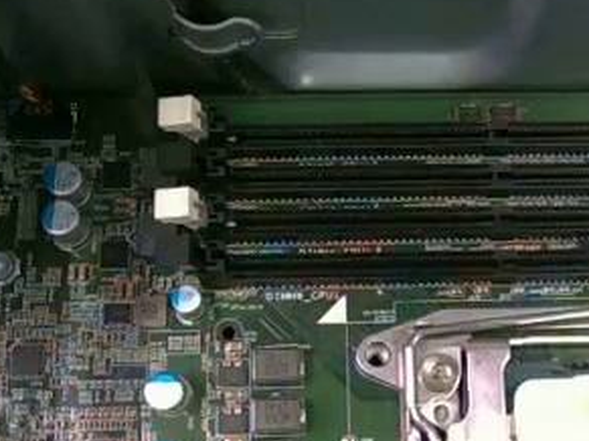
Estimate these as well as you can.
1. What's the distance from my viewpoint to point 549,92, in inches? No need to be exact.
around 8 in
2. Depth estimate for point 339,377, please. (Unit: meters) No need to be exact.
around 0.17 m
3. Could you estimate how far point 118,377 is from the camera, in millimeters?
around 175 mm
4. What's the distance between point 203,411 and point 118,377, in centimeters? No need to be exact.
around 2 cm
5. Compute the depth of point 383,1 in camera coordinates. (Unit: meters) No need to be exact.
around 0.17 m
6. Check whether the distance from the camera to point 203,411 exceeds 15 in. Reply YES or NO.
NO
